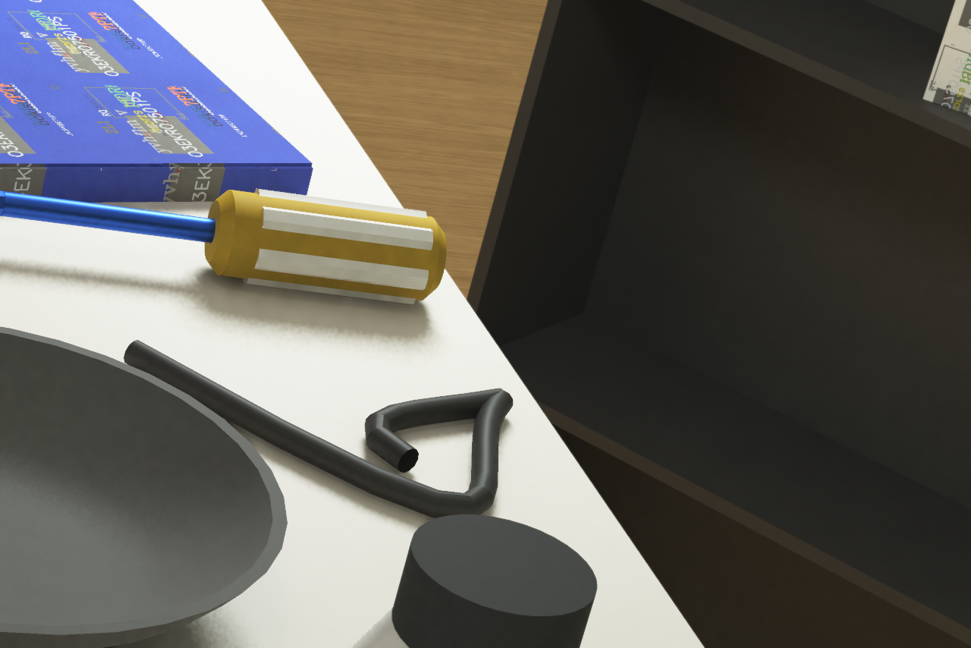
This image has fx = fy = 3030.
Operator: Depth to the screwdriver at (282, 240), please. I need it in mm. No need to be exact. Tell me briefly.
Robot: Its depth is about 747 millimeters.
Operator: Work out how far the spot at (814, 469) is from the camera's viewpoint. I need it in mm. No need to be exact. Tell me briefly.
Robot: Close to 1994 millimeters.
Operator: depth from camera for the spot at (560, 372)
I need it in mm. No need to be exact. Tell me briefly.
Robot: Looks like 2032 millimeters.
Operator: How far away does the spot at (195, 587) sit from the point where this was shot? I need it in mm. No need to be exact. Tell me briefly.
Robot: 595 millimeters or so.
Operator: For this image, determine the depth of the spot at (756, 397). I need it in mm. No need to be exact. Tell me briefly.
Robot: I'd say 2070 millimeters.
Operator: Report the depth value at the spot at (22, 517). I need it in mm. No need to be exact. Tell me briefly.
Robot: It's about 617 millimeters away.
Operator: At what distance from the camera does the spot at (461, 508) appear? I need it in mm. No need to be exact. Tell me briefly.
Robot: Close to 668 millimeters.
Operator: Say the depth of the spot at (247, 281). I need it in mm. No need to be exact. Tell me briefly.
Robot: The spot at (247, 281) sits about 754 millimeters away.
